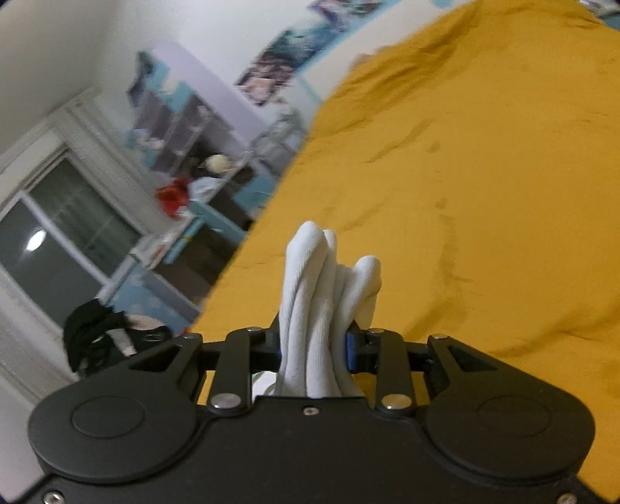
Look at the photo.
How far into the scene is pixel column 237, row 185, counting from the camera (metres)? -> 1.97
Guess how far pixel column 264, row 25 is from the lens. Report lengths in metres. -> 1.38
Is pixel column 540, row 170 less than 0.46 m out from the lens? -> Yes.
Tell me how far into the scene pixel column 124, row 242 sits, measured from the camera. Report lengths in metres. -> 2.27
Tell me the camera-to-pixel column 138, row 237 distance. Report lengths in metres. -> 2.43
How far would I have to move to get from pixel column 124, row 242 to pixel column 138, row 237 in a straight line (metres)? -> 0.18
